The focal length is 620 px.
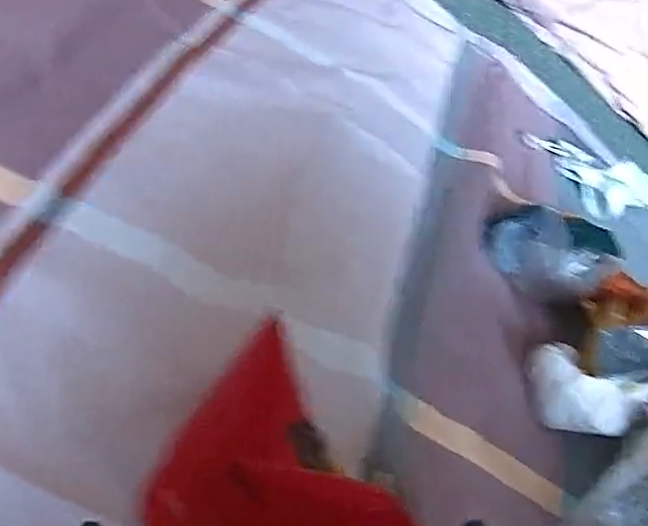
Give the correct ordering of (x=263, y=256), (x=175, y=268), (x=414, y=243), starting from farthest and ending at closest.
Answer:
(x=414, y=243), (x=263, y=256), (x=175, y=268)

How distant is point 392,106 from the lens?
0.39 metres

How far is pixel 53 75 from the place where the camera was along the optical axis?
0.25 meters

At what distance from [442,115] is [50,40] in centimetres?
26.1

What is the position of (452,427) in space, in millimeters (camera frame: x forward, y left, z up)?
(256, -56, -70)

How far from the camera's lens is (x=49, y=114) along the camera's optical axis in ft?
0.78

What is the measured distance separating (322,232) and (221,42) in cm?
13.6

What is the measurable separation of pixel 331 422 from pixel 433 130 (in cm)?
23.9

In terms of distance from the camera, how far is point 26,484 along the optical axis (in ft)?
0.51

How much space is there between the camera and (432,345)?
0.912 ft

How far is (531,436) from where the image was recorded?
28.2cm

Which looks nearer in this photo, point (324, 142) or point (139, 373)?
point (139, 373)

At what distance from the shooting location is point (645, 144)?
2.355ft

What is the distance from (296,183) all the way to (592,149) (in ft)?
1.30

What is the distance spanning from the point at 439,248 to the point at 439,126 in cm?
12.0

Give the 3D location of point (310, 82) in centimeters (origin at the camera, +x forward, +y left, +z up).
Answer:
(35.2, 0.7, 10.6)

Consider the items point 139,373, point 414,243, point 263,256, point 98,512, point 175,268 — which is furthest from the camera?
point 414,243

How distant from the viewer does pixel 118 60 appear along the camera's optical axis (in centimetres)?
27.7

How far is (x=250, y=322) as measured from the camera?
23.1 cm

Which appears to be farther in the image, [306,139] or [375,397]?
[306,139]

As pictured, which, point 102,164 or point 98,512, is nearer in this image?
point 98,512

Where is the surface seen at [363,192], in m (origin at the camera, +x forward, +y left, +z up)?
(0.316, -0.020, 0.036)

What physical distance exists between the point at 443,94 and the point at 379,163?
0.14m
